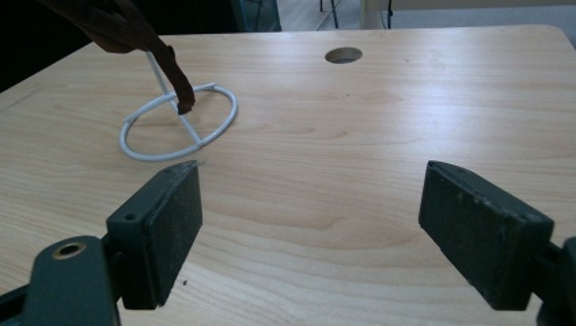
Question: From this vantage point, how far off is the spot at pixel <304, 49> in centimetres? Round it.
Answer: 42 cm

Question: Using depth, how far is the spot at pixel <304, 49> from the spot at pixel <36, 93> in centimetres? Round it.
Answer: 43 cm

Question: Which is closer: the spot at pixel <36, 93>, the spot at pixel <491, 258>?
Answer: The spot at pixel <491, 258>

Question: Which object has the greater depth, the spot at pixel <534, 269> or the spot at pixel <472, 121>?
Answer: The spot at pixel <472, 121>

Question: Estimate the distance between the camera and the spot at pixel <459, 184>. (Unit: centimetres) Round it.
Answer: 8 cm

